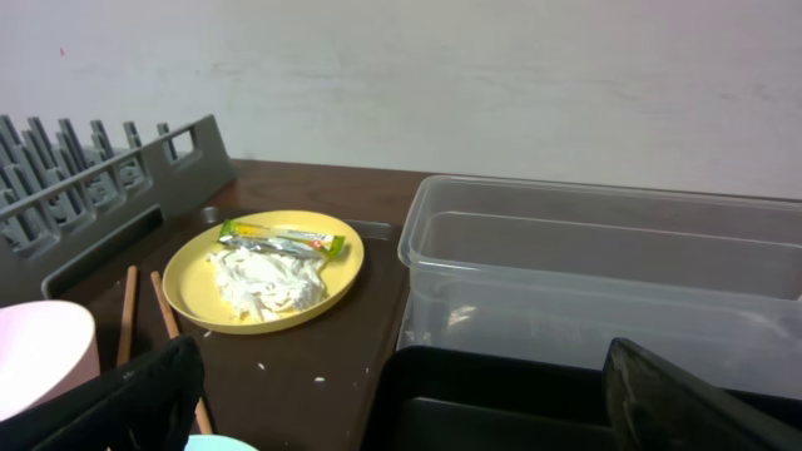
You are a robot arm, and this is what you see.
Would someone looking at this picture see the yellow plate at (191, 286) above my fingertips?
Yes.

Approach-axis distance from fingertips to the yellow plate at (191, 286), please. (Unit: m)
0.250 m.

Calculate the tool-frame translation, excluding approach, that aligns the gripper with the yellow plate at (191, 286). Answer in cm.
19.7 cm to the left and 14.2 cm down.

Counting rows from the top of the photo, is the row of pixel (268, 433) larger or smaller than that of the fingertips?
Larger.

